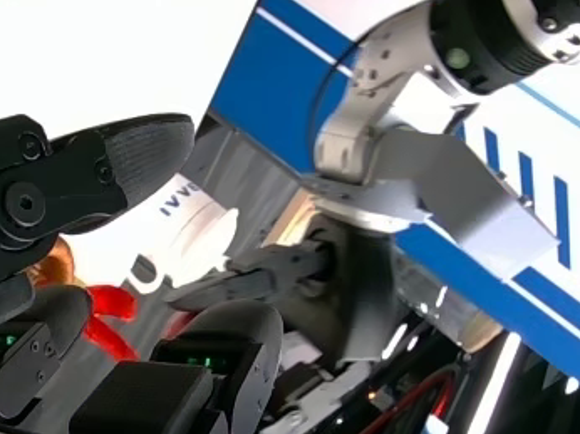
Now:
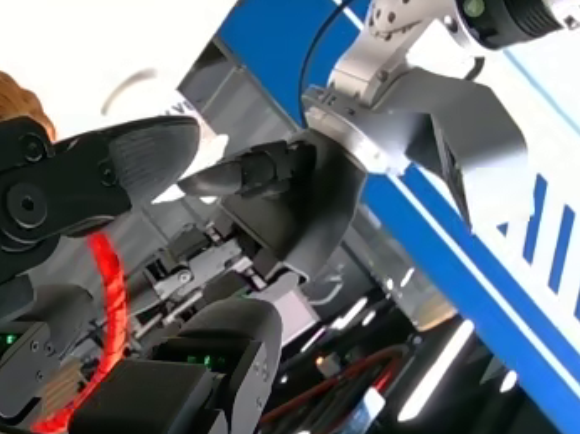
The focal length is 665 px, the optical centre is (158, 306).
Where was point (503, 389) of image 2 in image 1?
[567, 392]
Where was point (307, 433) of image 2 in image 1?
out of view
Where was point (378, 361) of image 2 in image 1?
[431, 385]
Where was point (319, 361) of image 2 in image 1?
[371, 395]
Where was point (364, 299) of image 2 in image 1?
[403, 326]
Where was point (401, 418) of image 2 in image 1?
out of view
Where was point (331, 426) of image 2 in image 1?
out of view
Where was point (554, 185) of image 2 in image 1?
[575, 186]
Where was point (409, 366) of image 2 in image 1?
[465, 385]
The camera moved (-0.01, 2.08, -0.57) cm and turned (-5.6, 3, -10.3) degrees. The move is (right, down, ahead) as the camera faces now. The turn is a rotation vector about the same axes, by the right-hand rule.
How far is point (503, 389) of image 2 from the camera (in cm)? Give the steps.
Match in image 1: (567, 392)
Lens distortion: small
Corrected for the turn = (567, 392) rotated by (5.6, -3, 10.3) degrees = (501, 391)
Disparity in x = 501 - 503 = -2 px, too small to triangulate
Depth by eye ~ 430.7 cm
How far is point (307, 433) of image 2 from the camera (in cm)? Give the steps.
Match in image 1: out of view, so can't triangulate
Depth by eye ~ 513.9 cm
